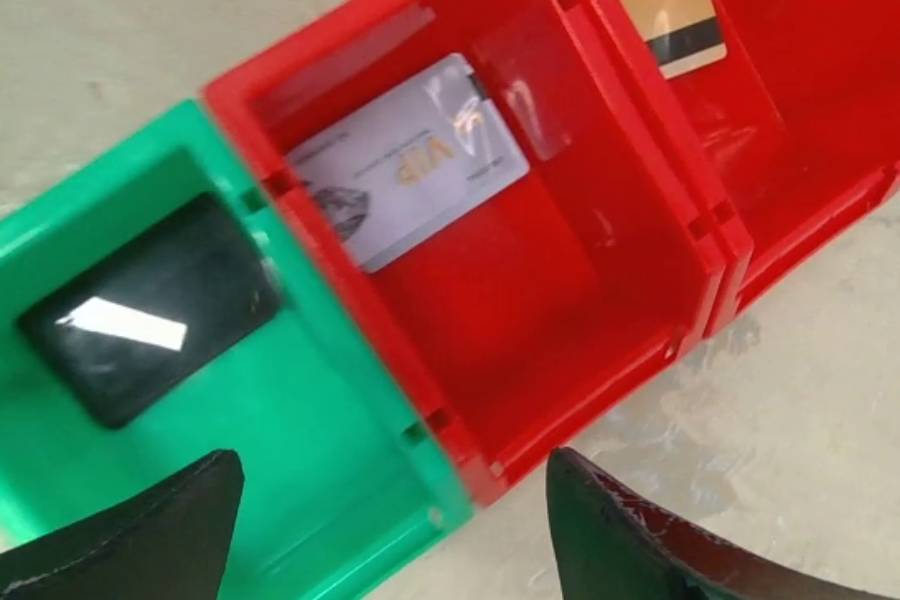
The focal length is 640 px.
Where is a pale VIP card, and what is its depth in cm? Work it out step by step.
Pixel: (394, 172)
Opposite edges: (372, 103), (448, 223)
Size in the image = sqrt((448 - 372)^2 + (223 - 103)^2) = 142 px
Real size: about 5.9 cm
Depth = focal length * real size / size in the image = 640 * 5.9 / 142 = 26.6 cm
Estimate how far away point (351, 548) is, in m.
0.252
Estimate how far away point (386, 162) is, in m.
0.269
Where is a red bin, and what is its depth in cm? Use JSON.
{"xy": [520, 320], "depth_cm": 29.1}
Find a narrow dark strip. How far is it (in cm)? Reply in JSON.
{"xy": [676, 45], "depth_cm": 29.2}
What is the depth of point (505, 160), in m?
0.280
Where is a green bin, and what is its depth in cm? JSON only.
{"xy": [350, 490], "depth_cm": 28.0}
